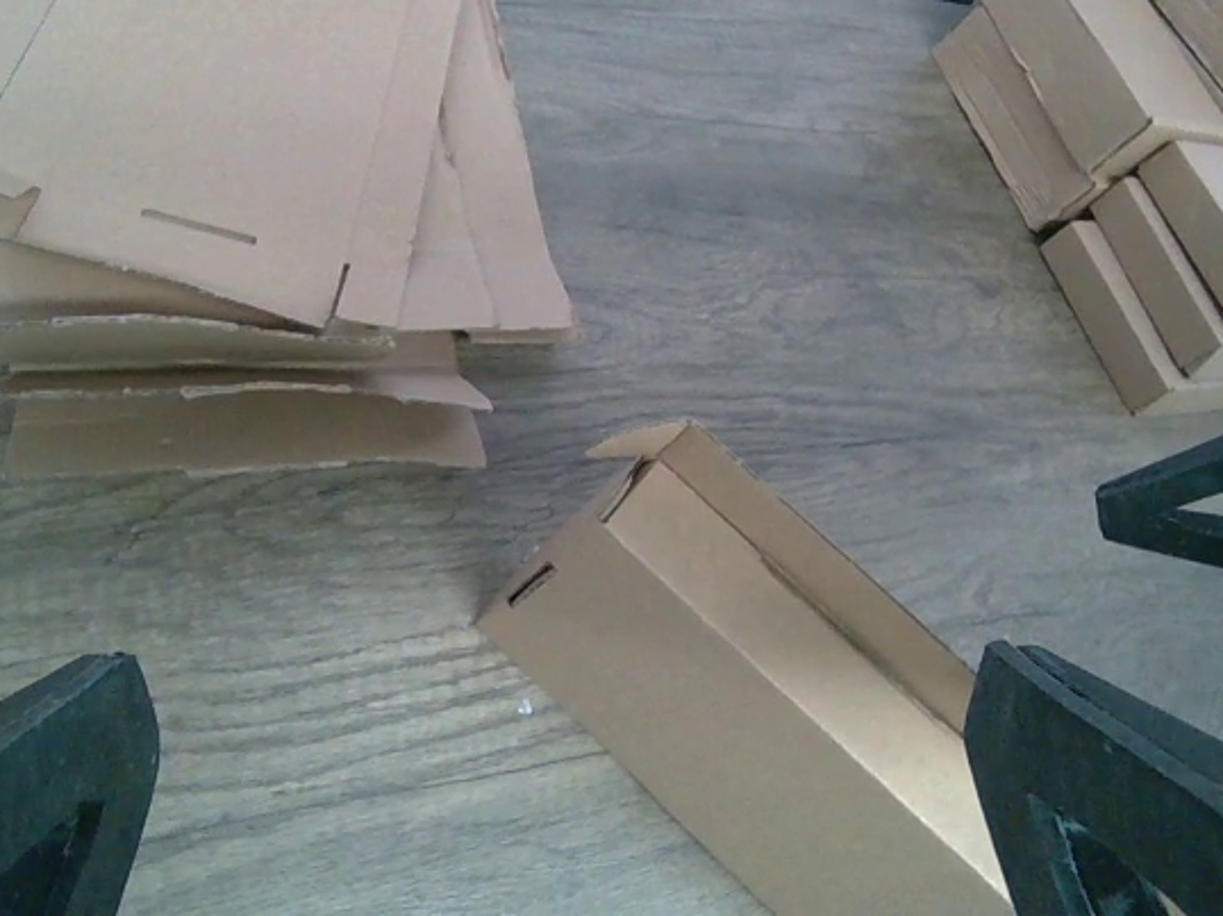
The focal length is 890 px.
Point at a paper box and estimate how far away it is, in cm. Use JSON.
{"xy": [1121, 330], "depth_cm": 58.4}
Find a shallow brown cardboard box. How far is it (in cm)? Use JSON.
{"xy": [1051, 189], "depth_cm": 63.1}
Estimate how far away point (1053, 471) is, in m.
0.53
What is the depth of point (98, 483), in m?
0.34
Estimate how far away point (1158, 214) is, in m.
0.58
